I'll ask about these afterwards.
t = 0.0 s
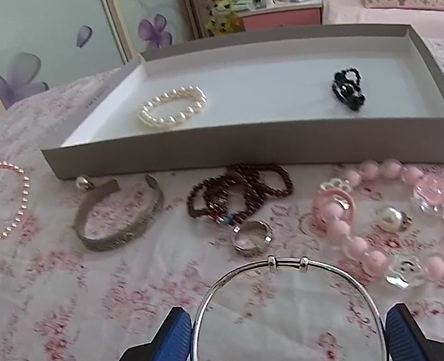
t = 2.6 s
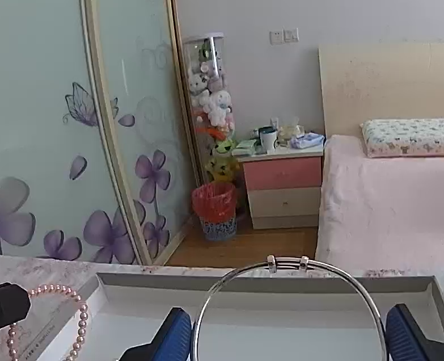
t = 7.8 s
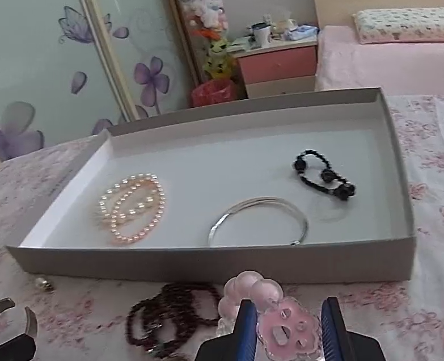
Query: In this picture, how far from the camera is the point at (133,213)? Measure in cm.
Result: 29.9 cm.
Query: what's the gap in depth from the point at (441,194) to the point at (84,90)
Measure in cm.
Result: 121.8 cm.
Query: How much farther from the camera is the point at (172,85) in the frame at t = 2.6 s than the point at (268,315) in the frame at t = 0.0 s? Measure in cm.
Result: 199.6 cm.
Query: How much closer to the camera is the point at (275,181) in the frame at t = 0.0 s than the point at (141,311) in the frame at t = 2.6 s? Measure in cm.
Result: 10.2 cm.
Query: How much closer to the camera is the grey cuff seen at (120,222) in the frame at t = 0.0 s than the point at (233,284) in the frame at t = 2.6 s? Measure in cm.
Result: 6.3 cm.
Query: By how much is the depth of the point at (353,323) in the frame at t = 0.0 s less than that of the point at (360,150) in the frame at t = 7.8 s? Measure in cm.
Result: 14.8 cm.
